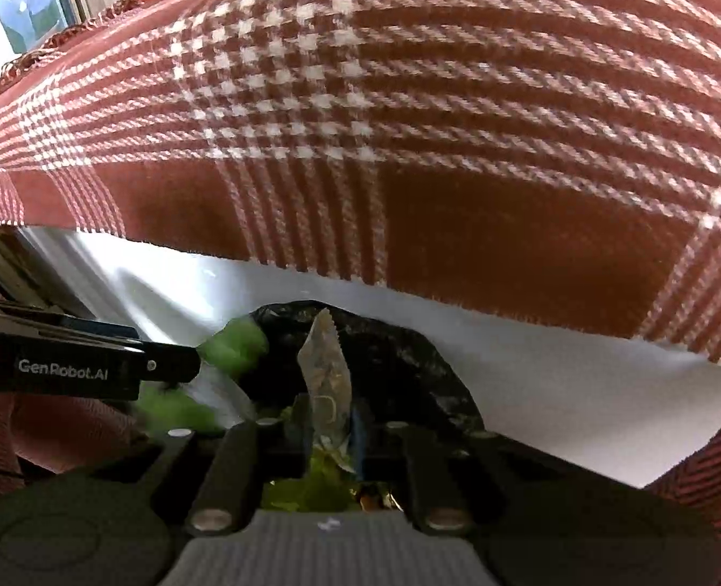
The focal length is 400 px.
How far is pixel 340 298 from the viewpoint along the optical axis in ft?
1.052

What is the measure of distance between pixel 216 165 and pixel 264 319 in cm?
17.8

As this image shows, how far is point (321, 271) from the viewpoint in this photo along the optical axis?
0.198 m

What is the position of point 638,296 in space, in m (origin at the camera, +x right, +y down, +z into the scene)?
(0.101, 0.000, 0.121)

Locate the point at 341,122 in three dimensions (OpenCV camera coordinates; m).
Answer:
(-0.006, -0.058, 0.128)

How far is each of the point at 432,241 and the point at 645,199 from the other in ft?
0.264

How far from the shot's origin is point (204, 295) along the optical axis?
0.434 m

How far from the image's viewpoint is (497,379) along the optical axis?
0.306 m

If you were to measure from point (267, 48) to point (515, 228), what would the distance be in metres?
0.104

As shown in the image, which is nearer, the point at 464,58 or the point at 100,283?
the point at 464,58

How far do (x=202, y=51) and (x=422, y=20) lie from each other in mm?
87

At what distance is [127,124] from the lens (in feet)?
0.558

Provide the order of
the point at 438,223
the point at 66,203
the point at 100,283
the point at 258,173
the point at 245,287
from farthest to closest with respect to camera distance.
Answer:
the point at 100,283, the point at 245,287, the point at 66,203, the point at 258,173, the point at 438,223

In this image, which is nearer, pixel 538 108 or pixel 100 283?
pixel 538 108

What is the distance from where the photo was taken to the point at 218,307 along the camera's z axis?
442mm

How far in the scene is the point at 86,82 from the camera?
16.1 cm

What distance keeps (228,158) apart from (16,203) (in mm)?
316

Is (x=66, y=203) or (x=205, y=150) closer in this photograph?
(x=205, y=150)

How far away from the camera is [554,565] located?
0.042 meters

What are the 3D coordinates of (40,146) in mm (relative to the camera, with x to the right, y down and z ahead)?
(-236, -115, 215)

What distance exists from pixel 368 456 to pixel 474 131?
0.095 metres

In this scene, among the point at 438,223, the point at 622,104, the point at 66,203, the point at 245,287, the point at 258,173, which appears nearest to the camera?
the point at 622,104

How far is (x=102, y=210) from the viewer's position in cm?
24.8
